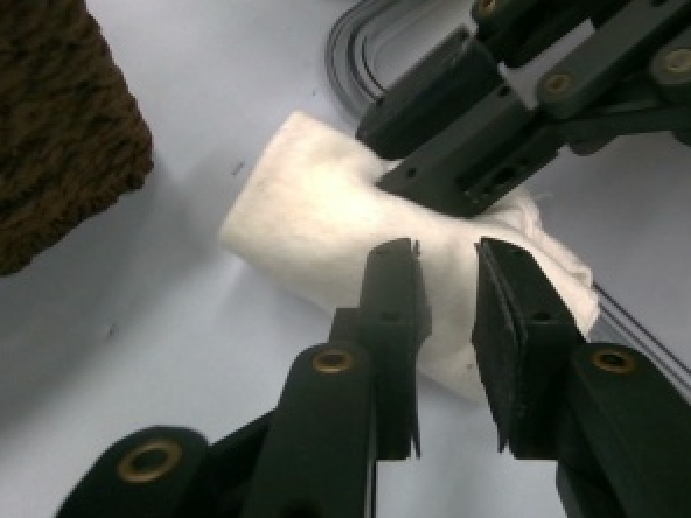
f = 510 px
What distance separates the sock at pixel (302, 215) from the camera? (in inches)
Depth: 3.8 inches.
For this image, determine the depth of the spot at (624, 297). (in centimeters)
Close to 14.5 centimeters.
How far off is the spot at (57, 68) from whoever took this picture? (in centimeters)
About 9.7 centimeters from the camera.
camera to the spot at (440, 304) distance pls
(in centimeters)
10.0 centimeters, roughly.
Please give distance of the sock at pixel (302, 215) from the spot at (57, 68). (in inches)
I'd say 2.0 inches.
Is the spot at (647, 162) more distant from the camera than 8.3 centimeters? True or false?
True.
